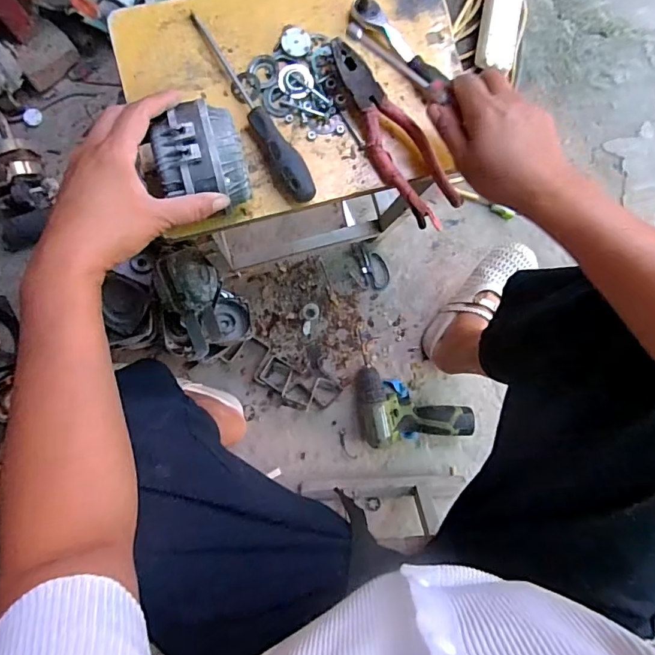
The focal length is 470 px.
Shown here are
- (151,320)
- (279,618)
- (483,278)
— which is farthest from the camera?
(483,278)

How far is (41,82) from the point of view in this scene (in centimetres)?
79.9

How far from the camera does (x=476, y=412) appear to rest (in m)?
0.914

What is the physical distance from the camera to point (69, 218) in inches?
12.06

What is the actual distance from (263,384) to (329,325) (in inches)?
6.31

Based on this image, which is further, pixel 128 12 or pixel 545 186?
pixel 128 12

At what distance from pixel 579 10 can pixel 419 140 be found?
88.3cm

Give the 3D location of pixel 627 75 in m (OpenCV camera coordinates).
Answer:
(0.633, -0.532, 0.965)

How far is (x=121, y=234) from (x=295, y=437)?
0.608m

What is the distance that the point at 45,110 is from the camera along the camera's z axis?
0.823m

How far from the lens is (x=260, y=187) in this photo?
434 mm

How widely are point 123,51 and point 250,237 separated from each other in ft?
1.485

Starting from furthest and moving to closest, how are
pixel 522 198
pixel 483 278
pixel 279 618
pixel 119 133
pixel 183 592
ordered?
1. pixel 483 278
2. pixel 279 618
3. pixel 183 592
4. pixel 522 198
5. pixel 119 133

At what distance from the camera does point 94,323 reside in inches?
12.76

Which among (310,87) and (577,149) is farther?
(577,149)

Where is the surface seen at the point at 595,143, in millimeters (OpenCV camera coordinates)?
(563, -388, 973)

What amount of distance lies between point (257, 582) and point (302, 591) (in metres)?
0.043

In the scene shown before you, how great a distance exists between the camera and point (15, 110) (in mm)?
813

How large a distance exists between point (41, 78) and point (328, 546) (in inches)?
35.42

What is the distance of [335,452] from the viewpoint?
2.860 feet

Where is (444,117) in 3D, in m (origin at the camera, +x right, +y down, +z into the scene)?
(0.101, -0.181, 0.392)

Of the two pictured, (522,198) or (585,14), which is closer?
(522,198)

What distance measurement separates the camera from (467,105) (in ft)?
1.237
